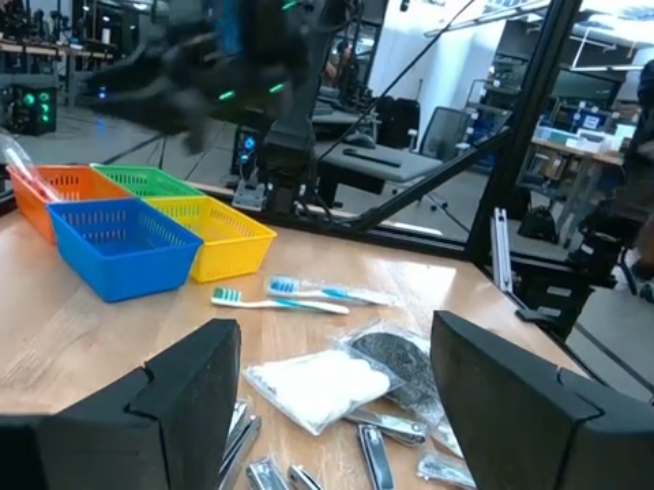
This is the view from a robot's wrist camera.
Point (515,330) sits 589 millimeters from the camera.
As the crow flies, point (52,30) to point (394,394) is 4700 millimeters.
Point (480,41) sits 3716 millimeters from the camera.
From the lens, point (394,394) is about 378 millimeters away.
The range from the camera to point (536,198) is 4037 millimeters.
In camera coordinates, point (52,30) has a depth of 3767 millimeters.
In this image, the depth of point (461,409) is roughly 91 millimeters.
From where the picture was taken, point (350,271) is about 652 millimeters away.
